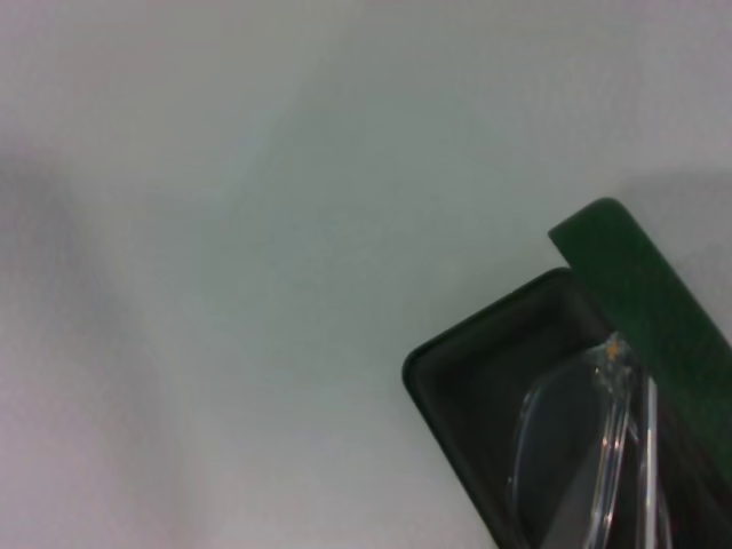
Q: How much distance separates the camera from the surface at (148, 61)?
A: About 10.5 inches.
Q: How much distance separates the camera from the surface at (192, 285)?
A: About 9.6 inches.
Q: How much distance separates the camera from the surface at (326, 522)?
A: About 8.6 inches.
Q: How much distance separates the camera from the surface at (257, 421)?
A: About 9.0 inches.
Q: How much distance separates the camera from the surface at (614, 53)?
A: About 9.4 inches.
Q: How much distance separates the camera from the surface at (292, 331)?
A: About 9.2 inches.
Q: distance camera the surface at (7, 101)
A: About 10.7 inches.
Q: how far the surface at (148, 61) from the surface at (614, 53)
A: About 6.7 inches.
